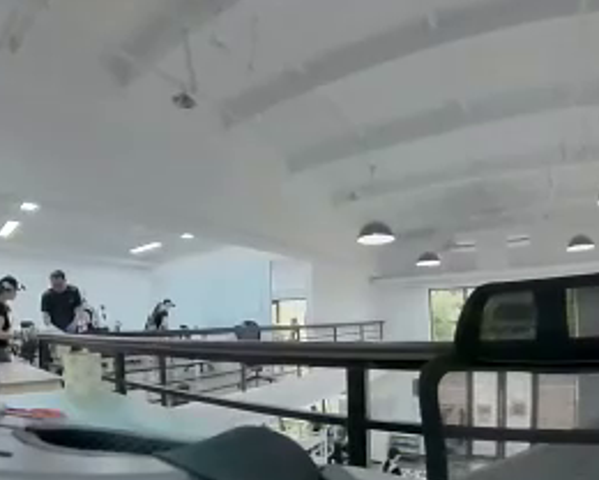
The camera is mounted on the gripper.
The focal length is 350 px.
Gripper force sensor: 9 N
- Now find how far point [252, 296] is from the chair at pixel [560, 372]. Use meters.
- 5.44 m
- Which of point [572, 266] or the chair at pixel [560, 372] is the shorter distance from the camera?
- the chair at pixel [560, 372]
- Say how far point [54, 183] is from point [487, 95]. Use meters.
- 5.64 m
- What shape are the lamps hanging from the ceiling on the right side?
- Dome-shaped
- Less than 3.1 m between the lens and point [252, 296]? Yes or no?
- no
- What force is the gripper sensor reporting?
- The gripper sensor is reporting a force of 9 N.
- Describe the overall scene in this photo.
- This is a bright indoor space with a high white ceiling, seen from an upper level beside a dark railing. A few people in dark clothing are on the left, and a lower floor can be seen past the railing. Lamps hang from the ceiling and there are windows in the background.
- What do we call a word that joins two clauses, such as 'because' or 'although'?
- A word that joins clauses is called a conjunction.
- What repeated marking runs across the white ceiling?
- Wide, curved bands
